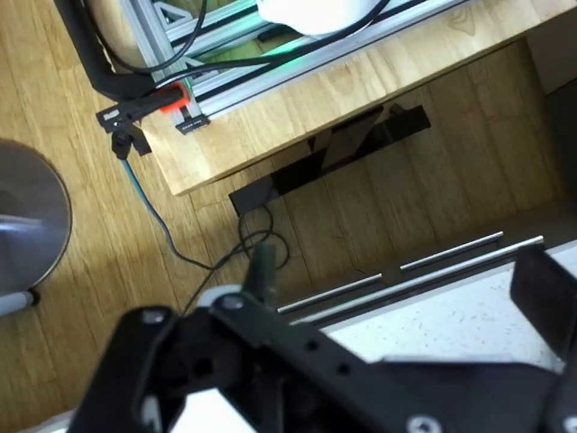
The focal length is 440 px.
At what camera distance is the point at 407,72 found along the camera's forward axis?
58.6cm

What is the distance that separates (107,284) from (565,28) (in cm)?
151.4

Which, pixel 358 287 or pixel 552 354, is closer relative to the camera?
pixel 552 354

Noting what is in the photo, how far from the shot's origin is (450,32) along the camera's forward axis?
0.585 metres

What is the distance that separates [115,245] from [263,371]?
57.73 inches

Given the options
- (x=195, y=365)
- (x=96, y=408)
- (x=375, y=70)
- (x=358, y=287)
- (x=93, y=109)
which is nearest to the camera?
(x=96, y=408)

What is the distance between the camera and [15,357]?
1461mm

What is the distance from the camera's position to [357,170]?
4.543 ft

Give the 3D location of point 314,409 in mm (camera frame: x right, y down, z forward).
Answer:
(5, 36, 83)

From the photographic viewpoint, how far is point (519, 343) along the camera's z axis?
44.3 cm

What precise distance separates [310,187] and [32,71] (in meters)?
0.991

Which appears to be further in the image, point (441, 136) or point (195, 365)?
point (441, 136)

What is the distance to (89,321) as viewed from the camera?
144.8 cm

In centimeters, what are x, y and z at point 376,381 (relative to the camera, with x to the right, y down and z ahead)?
(1.6, 3.0, 8.0)

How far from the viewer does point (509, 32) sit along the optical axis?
58.2 centimetres

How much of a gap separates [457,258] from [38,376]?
141.2 cm

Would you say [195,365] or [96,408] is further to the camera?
[195,365]

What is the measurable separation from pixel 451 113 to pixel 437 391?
1.428 meters

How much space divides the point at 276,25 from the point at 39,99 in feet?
4.053

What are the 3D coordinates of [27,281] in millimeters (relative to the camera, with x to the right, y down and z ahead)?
(-846, 212, 1478)

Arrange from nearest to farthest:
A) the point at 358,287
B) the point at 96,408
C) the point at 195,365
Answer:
the point at 96,408 < the point at 195,365 < the point at 358,287

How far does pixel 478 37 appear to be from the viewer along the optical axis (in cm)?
58.3

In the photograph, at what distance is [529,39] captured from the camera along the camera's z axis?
4.182 ft
